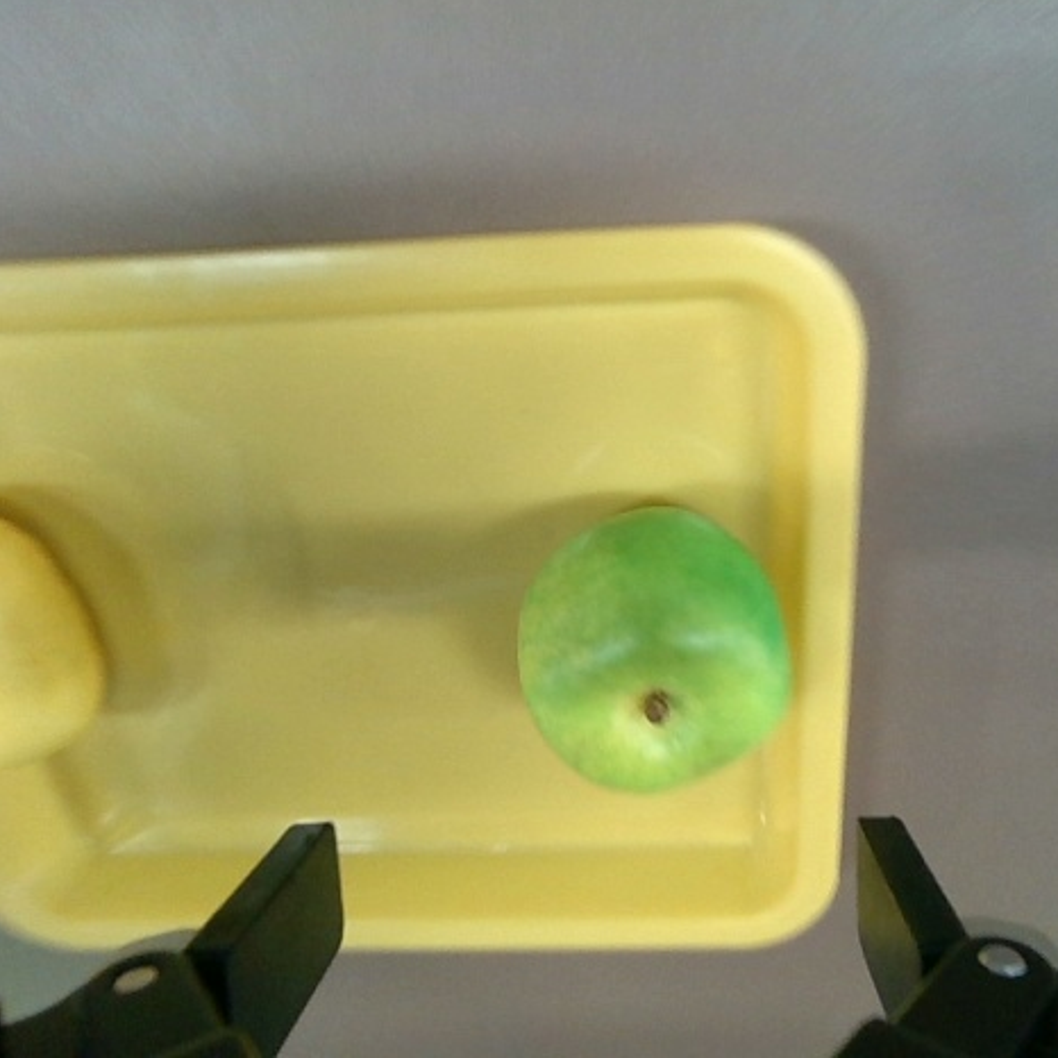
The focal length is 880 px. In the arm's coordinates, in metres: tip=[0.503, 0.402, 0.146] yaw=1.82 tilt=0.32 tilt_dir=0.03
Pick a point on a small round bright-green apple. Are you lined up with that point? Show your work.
Small round bright-green apple: pixel (655, 639)
Spot straight below the gripper: (633, 631)
Offset right in the image ~ 0.006 m
Offset up in the image ~ -0.002 m
Image right, in the arm's axes = (cos(yaw), sin(yaw)) = (cos(1.82), sin(1.82)) = (-0.247, 0.969)
Image up, in the arm's axes = (-sin(yaw), cos(yaw)) = (-0.969, -0.247)
Move = offset right * image right + offset up * image up = 0.006 * (-0.247, 0.969) + (-0.002) * (-0.969, -0.247) = (0.000, 0.006) m
Target = tip + move = (0.503, 0.402) + (0.000, 0.006) = (0.503, 0.408) m
Distance to move = sqrt(0.000**2 + 0.006**2) = 0.006 m
Lined up (within 0.02 m)? 0.006 < 0.02, so yes
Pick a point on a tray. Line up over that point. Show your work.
Tray: pixel (300, 466)
Spot straight below the gripper: (633, 631)
Offset right in the image ~ -0.113 m
Offset up in the image ~ 0.019 m
Image right, in the arm's axes = (cos(yaw), sin(yaw)) = (cos(1.82), sin(1.82)) = (-0.247, 0.969)
Image up, in the arm's axes = (-sin(yaw), cos(yaw)) = (-0.969, -0.247)
Move = offset right * image right + offset up * image up = -0.113 * (-0.247, 0.969) + 0.019 * (-0.969, -0.247) = (0.010, -0.114) m
Target = tip + move = (0.503, 0.402) + (0.010, -0.114) = (0.513, 0.288) m
Distance to move = sqrt(0.010**2 + (-0.114)**2) = 0.114 m
Lined up to begin with (within 0.02 m)? 0.114 >= 0.02, so no
